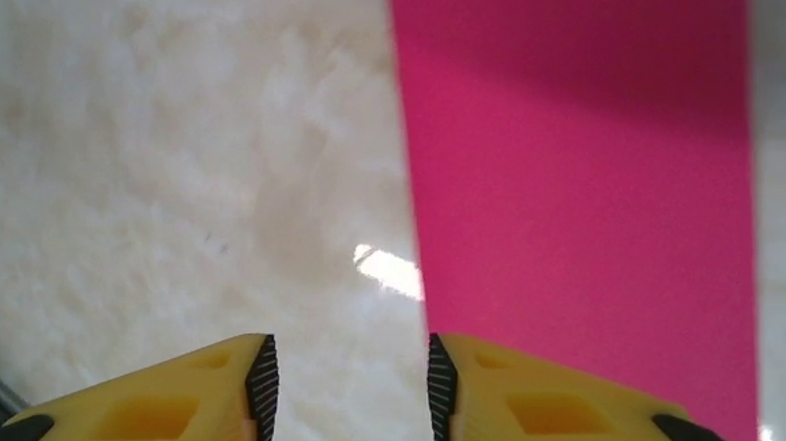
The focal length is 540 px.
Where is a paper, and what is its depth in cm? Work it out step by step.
Location: (572, 45)
Edges: (410, 166), (750, 153)
Size in the image = sqrt((750 - 410)^2 + (166 - 153)^2) = 340 px
True size: about 9.4 cm
Depth = focal length * true size / size in the image = 540 * 9.4 / 340 = 14.9 cm
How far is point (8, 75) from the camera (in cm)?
30.0
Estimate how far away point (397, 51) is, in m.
0.18
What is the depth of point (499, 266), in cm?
17.2
